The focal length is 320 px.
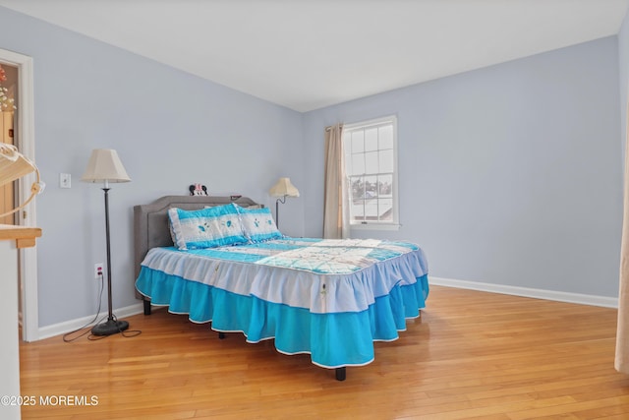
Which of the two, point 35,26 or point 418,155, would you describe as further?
point 418,155

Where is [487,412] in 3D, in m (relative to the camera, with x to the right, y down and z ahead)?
(0.85, 0.99, 1.57)

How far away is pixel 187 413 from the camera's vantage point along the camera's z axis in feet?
5.21

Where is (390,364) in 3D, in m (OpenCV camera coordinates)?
(0.49, 0.99, 2.06)

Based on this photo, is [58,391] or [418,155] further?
[418,155]

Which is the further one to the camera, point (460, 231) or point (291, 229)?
point (291, 229)

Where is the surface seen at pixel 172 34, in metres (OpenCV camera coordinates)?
(-1.27, -1.57, 2.87)

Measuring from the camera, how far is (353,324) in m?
1.83

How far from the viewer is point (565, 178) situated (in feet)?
10.7

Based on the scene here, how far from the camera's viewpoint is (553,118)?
3309mm

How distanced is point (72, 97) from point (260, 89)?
2.10m

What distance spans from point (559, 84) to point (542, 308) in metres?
2.26

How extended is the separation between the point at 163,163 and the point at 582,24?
4171mm

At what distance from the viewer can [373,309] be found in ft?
7.04

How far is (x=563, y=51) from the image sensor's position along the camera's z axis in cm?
326

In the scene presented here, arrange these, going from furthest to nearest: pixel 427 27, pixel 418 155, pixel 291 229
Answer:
pixel 291 229
pixel 418 155
pixel 427 27

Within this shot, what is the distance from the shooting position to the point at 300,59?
11.1 feet

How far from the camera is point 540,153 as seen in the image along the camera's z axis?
11.1 feet

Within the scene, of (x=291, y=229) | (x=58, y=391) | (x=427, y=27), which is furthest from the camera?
(x=291, y=229)

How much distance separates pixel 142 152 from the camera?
3.22m

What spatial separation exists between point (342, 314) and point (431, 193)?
2742 mm

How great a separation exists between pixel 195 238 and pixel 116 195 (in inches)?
33.5

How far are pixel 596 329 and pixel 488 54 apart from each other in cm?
274
